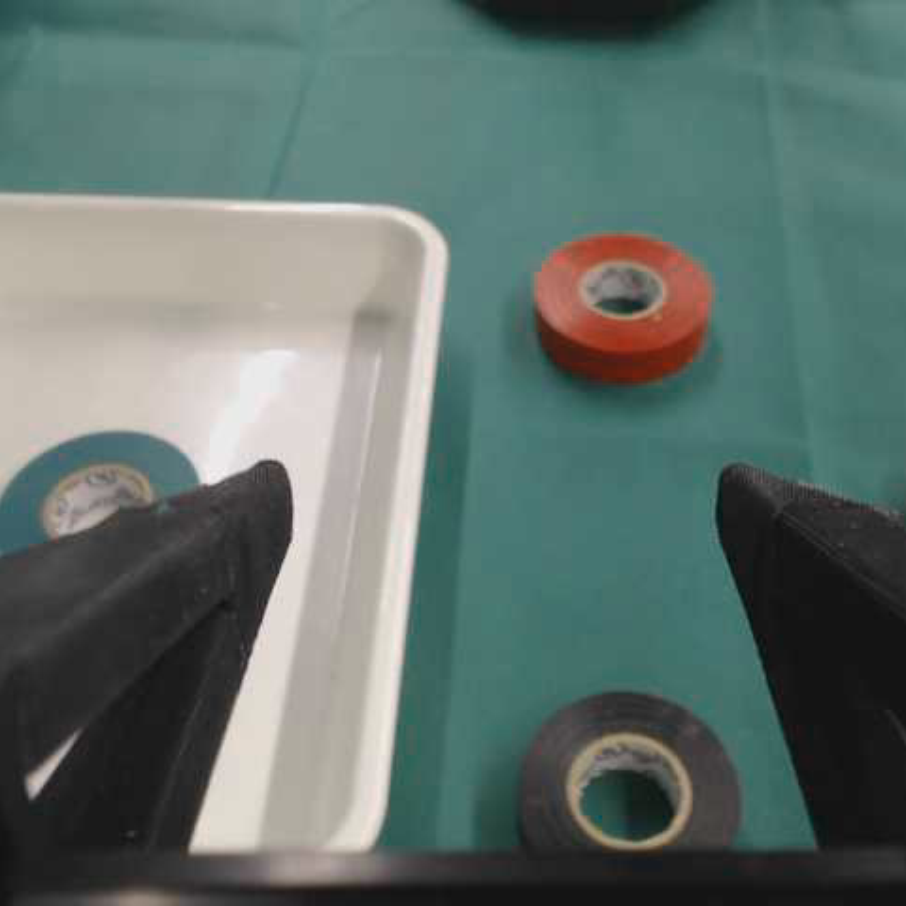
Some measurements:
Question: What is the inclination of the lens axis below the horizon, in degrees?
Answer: 50

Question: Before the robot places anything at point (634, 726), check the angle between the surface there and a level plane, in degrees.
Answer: 2

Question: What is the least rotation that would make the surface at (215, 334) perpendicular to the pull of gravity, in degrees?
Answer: 1

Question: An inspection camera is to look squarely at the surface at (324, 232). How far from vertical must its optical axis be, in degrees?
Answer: 69

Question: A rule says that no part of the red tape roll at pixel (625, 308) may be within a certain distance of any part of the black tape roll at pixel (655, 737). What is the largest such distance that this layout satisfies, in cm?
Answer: 15

